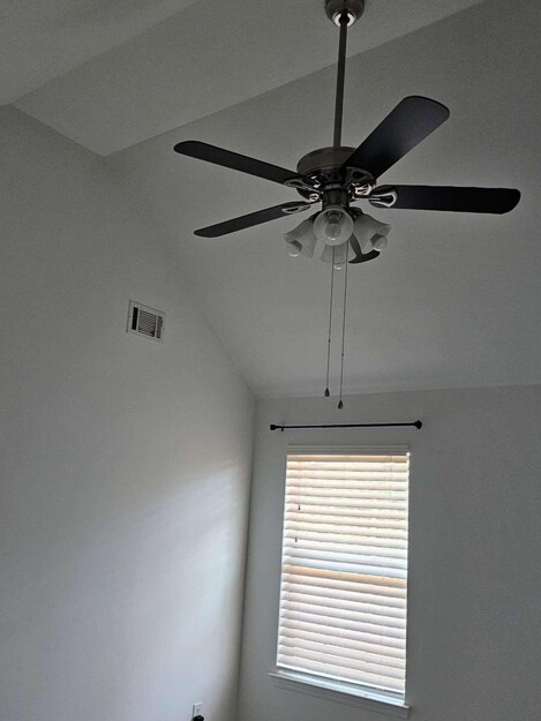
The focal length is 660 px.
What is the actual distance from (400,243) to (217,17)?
1.44 meters

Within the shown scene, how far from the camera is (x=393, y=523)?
390 cm

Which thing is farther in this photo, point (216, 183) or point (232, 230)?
point (216, 183)

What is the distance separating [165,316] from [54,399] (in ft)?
3.19

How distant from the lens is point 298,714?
3955 millimetres

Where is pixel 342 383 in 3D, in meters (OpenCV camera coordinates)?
(0.46, 0.15, 4.23)

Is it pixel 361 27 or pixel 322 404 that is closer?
pixel 361 27

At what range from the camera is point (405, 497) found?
3.89 metres

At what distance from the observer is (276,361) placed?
172 inches

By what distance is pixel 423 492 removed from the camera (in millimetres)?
3827

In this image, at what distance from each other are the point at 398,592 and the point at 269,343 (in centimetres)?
172

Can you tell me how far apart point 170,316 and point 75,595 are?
66.5 inches

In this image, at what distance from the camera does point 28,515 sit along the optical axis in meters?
3.01

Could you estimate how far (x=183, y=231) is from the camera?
151 inches

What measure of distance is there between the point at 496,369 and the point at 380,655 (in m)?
1.78

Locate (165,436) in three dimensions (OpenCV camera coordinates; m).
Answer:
(-0.63, 0.46, 3.88)

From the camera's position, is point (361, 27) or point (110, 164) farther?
point (110, 164)

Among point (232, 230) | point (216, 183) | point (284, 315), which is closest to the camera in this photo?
point (232, 230)

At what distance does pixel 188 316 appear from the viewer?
415 centimetres

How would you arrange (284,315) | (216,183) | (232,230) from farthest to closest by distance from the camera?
(284,315)
(216,183)
(232,230)

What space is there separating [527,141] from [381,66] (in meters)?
0.66

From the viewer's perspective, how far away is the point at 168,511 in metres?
3.83

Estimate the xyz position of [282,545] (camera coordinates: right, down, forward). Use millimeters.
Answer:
(77, 1235, 4319)
